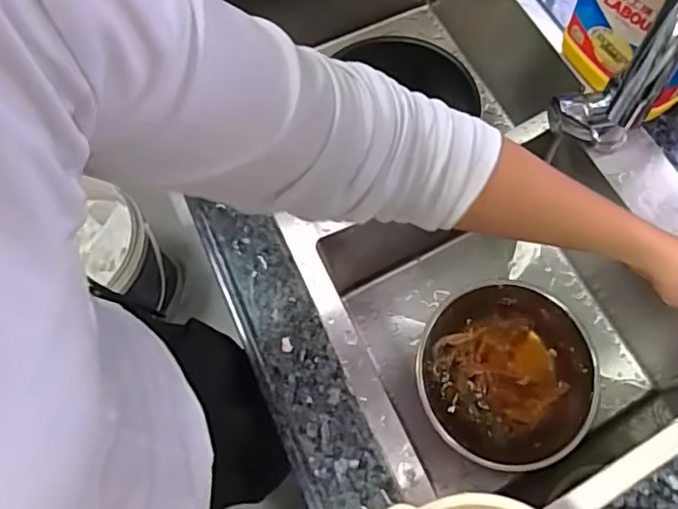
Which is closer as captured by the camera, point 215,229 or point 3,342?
point 3,342

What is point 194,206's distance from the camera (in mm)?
616

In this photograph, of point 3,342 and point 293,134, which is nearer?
point 3,342

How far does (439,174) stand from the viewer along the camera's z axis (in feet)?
1.189

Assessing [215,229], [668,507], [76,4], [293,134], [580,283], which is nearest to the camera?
[76,4]

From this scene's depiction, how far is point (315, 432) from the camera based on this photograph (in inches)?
21.18

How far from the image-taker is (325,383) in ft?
1.805

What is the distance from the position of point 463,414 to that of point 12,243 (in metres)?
0.573

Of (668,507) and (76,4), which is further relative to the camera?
(668,507)

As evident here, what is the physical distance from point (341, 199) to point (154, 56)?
14.8cm

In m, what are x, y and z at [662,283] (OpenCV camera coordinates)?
(0.255, 0.023, 0.425)

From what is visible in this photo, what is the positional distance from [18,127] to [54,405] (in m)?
0.094

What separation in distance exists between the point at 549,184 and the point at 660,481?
0.967 feet

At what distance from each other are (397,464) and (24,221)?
0.404 metres

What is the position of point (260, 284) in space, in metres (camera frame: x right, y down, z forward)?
(-0.072, 0.026, 0.590)

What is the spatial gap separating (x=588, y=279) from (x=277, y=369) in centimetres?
43.8

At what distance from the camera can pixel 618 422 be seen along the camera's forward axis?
67.4 cm

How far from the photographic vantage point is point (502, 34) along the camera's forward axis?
0.921 m

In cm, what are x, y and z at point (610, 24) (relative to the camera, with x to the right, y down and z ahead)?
(27.8, -23.4, 52.9)

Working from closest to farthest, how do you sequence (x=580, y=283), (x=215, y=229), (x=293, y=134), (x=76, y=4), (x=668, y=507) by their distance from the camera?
(x=76, y=4) → (x=293, y=134) → (x=668, y=507) → (x=215, y=229) → (x=580, y=283)

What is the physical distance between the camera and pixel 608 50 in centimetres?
55.7

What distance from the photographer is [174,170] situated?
0.264m

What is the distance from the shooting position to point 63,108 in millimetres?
203
